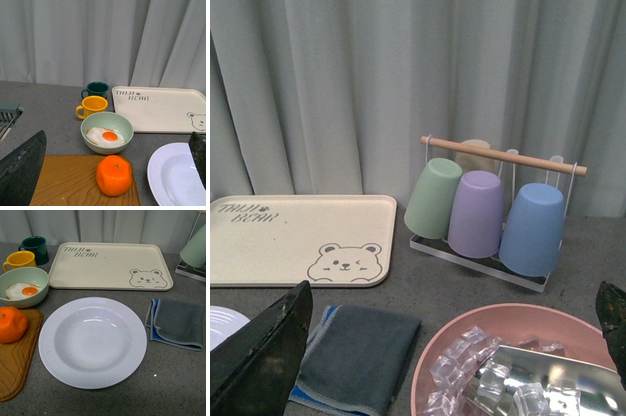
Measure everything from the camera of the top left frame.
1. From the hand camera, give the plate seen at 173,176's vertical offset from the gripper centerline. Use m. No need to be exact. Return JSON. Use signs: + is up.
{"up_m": -0.27}
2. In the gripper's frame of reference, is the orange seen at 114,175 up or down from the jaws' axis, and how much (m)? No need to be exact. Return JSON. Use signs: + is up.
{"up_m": -0.20}
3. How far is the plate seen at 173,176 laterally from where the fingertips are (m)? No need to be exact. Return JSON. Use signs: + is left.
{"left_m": -0.16}
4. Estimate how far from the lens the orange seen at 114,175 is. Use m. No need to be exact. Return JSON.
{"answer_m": 0.32}
